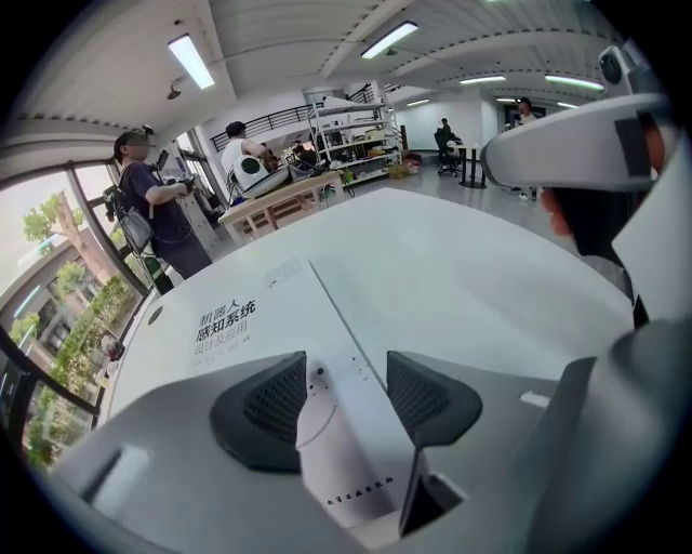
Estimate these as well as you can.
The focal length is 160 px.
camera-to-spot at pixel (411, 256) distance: 19.7 cm
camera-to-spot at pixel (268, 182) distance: 107.2 cm
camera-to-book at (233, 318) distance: 17.2 cm
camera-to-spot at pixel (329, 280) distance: 19.7 cm
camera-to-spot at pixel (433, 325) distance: 12.7 cm
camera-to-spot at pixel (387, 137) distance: 294.7 cm
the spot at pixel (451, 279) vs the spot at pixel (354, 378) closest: The spot at pixel (354, 378)
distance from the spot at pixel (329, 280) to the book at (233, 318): 12.8 cm
